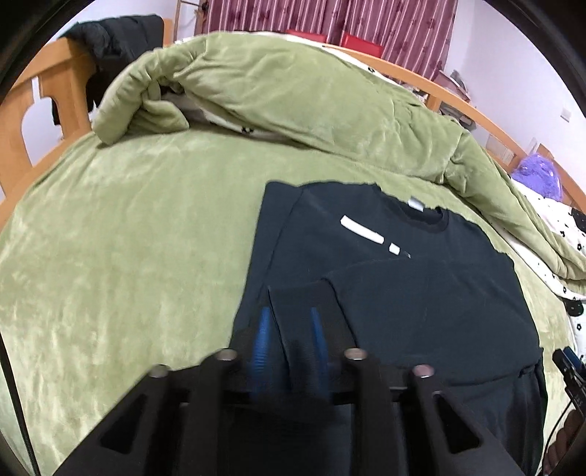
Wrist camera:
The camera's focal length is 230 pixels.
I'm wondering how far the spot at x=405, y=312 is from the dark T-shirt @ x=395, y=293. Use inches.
~0.8 in

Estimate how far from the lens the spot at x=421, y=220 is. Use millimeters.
~323 mm

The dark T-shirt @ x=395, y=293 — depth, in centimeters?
~20.0 cm

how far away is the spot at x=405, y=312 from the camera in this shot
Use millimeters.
~189 mm

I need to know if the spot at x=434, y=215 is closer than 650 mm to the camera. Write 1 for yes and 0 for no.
1

